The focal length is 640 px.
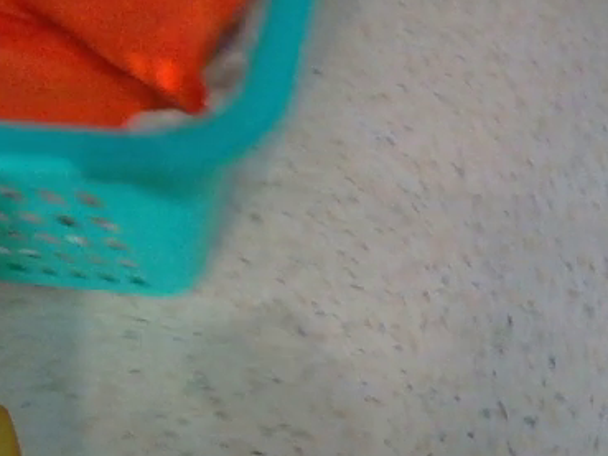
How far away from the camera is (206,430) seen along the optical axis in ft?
0.683

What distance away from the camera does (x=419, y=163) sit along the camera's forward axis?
0.291 m

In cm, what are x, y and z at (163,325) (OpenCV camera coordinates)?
(-5.0, 3.5, 23.4)

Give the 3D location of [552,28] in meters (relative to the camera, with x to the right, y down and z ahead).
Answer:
(0.146, -0.117, 0.367)

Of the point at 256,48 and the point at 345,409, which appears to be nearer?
the point at 256,48

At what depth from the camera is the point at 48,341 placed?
22.9cm

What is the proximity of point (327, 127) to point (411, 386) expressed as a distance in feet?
0.448

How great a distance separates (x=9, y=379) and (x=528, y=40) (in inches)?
12.21

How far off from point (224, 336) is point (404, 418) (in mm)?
69

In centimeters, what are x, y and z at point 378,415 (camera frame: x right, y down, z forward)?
(2.5, 6.2, 21.2)

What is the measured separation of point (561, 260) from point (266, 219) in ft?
0.396

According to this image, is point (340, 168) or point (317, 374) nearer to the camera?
point (317, 374)

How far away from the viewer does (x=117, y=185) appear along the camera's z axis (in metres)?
0.162

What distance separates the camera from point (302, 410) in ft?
0.699

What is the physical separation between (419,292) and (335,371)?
4.7 cm

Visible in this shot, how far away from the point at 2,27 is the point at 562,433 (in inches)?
9.33

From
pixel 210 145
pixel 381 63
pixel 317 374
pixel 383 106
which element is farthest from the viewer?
pixel 381 63

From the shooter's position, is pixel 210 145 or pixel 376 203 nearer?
pixel 210 145

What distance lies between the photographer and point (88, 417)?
0.211 meters

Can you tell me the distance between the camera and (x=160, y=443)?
0.205m

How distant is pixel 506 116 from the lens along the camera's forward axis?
0.314 meters

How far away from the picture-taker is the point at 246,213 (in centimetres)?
27.0

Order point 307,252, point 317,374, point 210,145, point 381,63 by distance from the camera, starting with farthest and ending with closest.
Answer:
1. point 381,63
2. point 307,252
3. point 317,374
4. point 210,145
